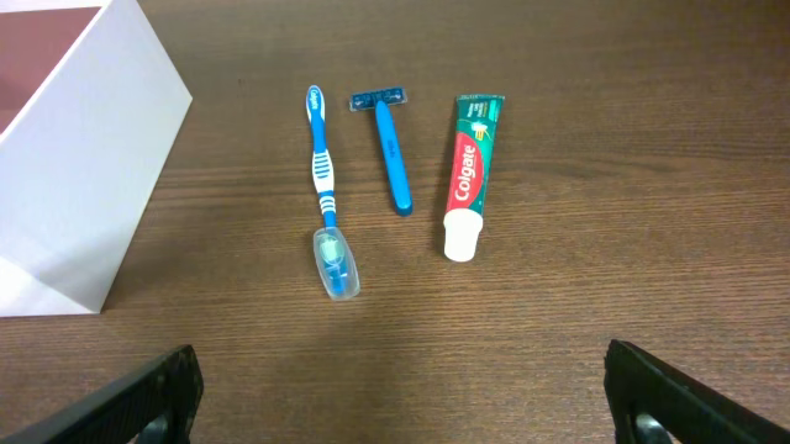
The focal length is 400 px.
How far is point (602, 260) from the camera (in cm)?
22.0
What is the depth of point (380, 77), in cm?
33.2
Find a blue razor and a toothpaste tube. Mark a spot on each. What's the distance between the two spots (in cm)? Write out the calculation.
Blue razor: pixel (377, 99), depth ~ 30.2 cm
Toothpaste tube: pixel (478, 106), depth ~ 28.3 cm
Difference across the image ~ 7.3 cm
Depth difference = 30.2 - 28.3 = 1.9 cm
Straight-line distance = sqrt(difference across the image**2 + depth difference**2) = sqrt(7.3**2 + 1.9**2) = 7.5 cm
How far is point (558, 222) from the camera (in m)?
0.237
